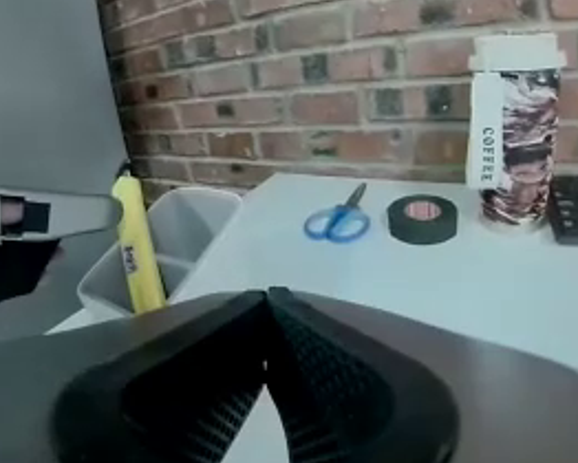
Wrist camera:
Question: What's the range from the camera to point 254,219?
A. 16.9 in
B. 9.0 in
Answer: A

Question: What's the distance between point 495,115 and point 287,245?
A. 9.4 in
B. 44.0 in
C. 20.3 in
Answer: A

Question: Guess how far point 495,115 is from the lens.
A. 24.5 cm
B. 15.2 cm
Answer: A

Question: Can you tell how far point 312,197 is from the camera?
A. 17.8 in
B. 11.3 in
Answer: A

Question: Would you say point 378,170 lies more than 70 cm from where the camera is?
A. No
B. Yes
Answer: A

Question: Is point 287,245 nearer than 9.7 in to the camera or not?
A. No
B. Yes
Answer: A

